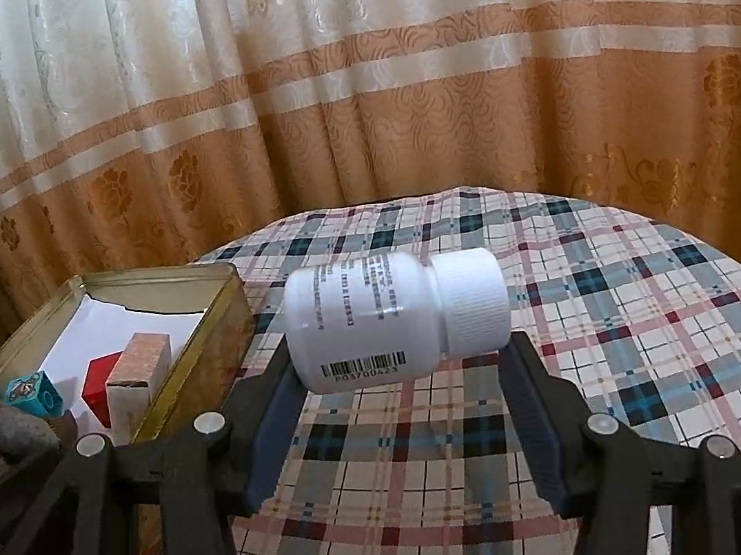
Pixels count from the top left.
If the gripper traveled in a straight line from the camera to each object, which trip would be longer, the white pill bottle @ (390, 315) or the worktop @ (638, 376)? the worktop
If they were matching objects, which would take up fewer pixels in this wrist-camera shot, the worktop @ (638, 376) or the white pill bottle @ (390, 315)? the worktop
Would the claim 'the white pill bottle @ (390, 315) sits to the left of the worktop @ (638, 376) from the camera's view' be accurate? yes
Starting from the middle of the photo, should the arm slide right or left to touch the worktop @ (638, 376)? right
